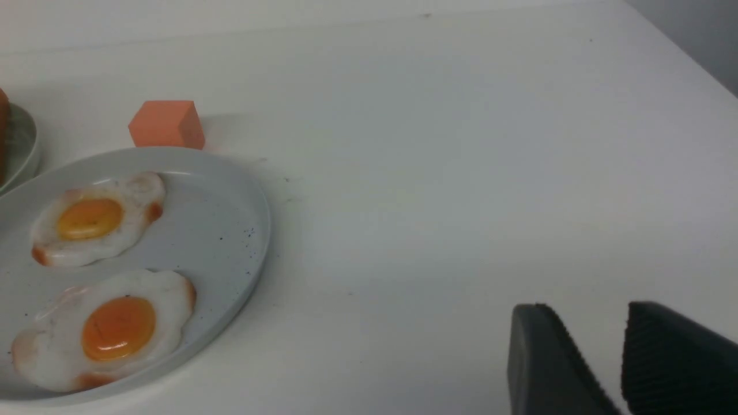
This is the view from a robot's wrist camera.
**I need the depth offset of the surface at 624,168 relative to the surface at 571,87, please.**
Depth difference is -7.3cm.

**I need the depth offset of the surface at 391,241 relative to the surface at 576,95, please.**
Depth difference is -10.2cm.

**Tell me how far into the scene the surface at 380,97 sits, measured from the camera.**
It's roughly 42.9cm from the lens.

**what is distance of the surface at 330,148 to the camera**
38.3cm or so.

